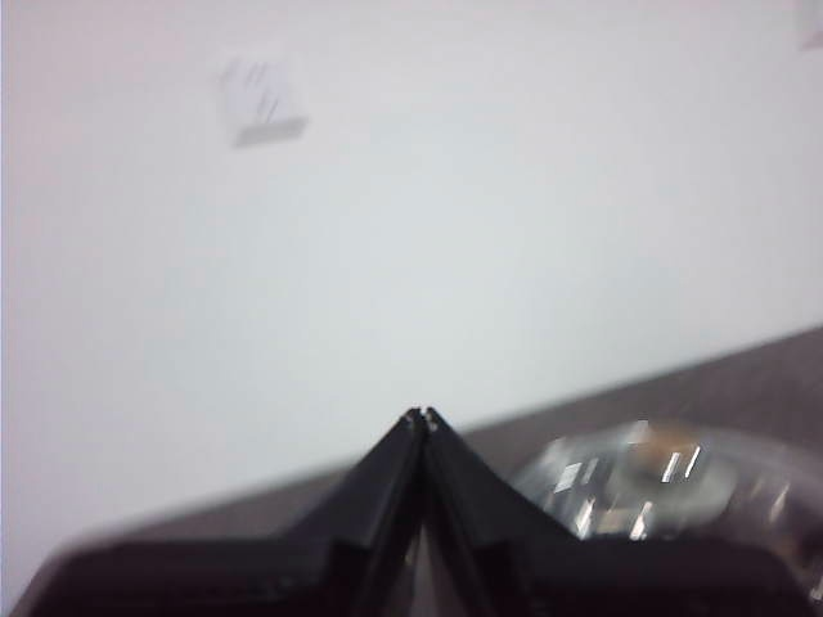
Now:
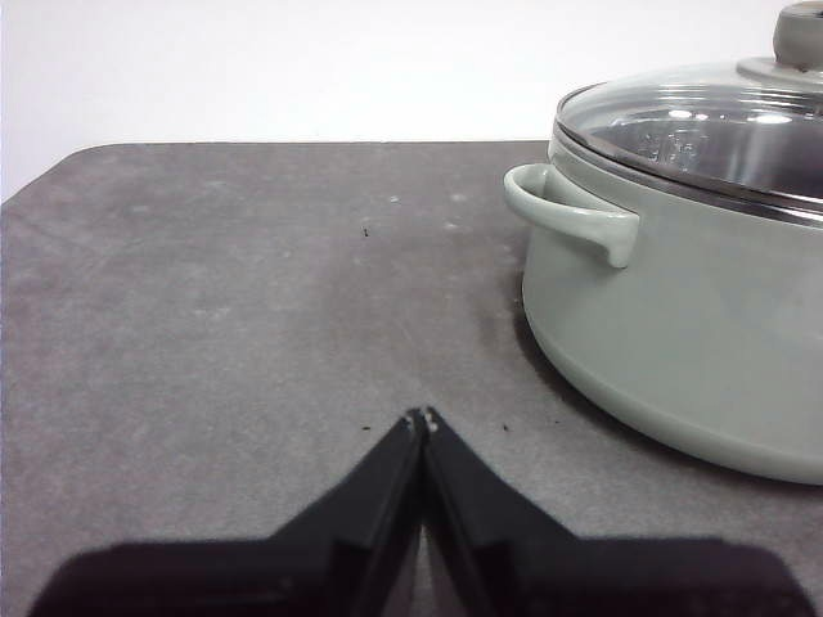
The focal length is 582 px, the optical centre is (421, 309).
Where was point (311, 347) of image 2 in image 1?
out of view
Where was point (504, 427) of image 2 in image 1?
out of view
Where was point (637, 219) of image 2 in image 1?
out of view
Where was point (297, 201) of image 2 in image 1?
hidden
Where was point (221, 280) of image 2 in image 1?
out of view
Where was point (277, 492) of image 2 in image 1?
out of view
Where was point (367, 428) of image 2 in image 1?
out of view
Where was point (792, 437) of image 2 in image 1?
out of view
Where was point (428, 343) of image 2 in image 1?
out of view
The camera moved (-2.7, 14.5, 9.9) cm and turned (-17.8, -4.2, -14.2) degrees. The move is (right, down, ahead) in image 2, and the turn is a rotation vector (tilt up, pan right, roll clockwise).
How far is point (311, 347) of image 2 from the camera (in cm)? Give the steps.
Same point in image 1: out of view, so can't triangulate
Depth ~ 36.6 cm
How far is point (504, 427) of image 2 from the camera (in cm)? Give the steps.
Same point in image 1: out of view, so can't triangulate
Depth ~ 30.7 cm
